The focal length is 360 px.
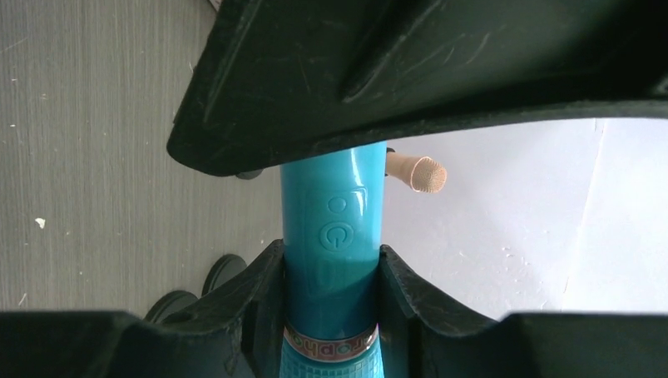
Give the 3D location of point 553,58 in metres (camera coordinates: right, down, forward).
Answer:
(0.041, -0.024, 0.066)

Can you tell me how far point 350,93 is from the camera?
69 millimetres

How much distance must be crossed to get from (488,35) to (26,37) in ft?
1.167

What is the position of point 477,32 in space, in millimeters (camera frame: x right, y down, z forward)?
(25, -27, 62)

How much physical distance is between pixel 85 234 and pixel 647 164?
2.693 feet

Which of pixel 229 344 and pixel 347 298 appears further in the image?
pixel 347 298

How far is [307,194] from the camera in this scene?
0.109 metres

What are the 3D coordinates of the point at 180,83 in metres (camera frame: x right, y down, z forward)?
(-0.190, -0.130, 0.443)

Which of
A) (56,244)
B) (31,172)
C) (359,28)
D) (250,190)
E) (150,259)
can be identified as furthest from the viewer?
(250,190)

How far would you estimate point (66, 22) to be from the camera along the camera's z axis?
305mm

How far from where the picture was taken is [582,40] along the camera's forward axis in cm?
6.4

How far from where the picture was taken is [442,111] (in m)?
0.071

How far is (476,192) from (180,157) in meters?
0.706

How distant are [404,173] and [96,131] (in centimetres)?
36.6

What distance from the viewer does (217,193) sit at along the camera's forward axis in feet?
1.804

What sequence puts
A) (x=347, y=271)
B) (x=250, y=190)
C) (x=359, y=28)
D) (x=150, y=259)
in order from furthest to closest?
(x=250, y=190) > (x=150, y=259) > (x=347, y=271) > (x=359, y=28)

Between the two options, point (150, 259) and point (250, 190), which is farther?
point (250, 190)

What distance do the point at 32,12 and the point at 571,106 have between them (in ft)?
1.228

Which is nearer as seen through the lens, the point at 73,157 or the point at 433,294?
the point at 433,294

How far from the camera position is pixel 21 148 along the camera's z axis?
11.31 inches

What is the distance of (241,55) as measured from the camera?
0.208ft

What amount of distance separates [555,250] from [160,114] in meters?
0.699

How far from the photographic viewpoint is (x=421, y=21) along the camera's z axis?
0.197ft
